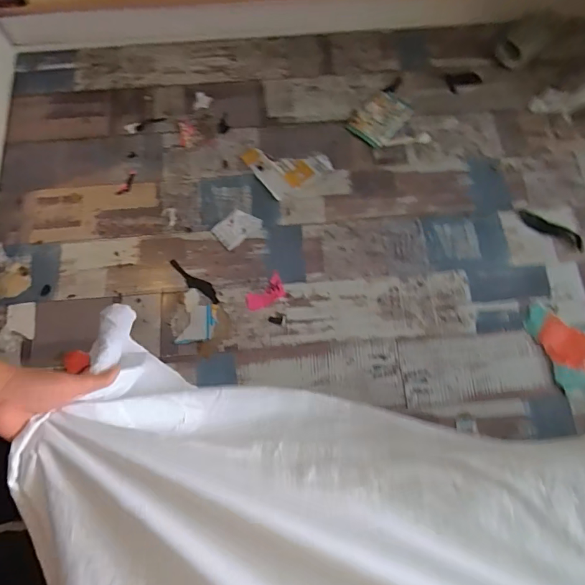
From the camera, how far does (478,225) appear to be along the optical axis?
1.10m

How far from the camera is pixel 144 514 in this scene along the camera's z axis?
16.91 inches

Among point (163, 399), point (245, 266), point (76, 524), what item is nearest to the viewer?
point (76, 524)

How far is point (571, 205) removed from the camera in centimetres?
108.9

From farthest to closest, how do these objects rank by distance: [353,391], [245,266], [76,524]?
[245,266] → [353,391] → [76,524]

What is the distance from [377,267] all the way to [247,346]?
15.14 inches

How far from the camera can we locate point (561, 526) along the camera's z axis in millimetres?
455

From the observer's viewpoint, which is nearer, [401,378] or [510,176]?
[401,378]

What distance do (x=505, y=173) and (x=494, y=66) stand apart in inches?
13.43

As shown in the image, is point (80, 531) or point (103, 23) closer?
point (80, 531)

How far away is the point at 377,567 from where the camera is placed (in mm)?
426

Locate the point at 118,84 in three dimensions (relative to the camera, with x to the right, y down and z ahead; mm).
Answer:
(-508, -608, 1218)

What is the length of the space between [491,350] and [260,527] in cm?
76.0

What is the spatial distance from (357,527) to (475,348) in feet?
2.19

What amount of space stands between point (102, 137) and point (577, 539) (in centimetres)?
130.9

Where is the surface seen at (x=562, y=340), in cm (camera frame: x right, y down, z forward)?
(64.2, 11.3, 99.1)

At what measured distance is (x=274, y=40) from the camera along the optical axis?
1.29 m

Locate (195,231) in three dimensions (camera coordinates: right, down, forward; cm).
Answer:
(-25.6, -16.1, 109.7)

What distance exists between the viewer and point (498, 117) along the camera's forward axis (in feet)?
3.91

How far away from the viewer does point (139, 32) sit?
4.016 feet

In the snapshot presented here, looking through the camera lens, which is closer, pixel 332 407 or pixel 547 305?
pixel 332 407

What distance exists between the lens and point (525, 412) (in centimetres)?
93.5

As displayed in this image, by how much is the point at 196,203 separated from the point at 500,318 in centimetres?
82.5
